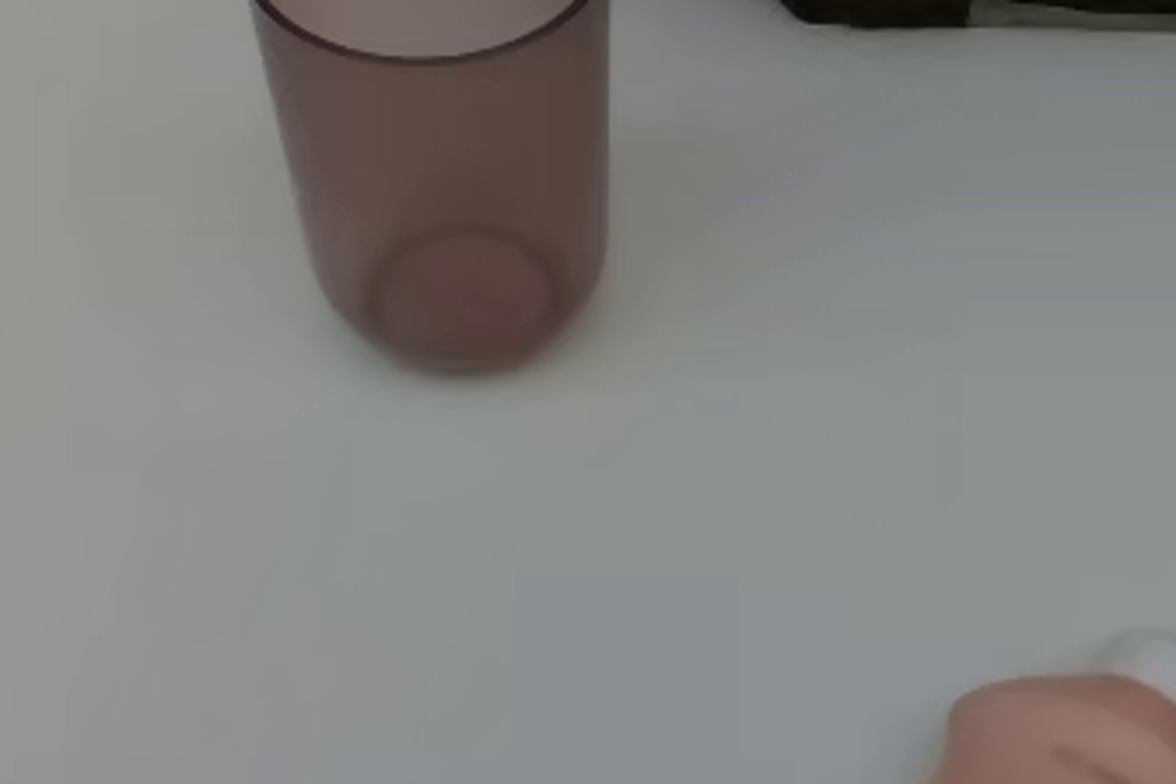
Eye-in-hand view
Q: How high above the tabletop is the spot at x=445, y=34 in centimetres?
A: 5.1 centimeters
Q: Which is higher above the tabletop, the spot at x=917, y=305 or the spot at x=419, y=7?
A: The spot at x=419, y=7
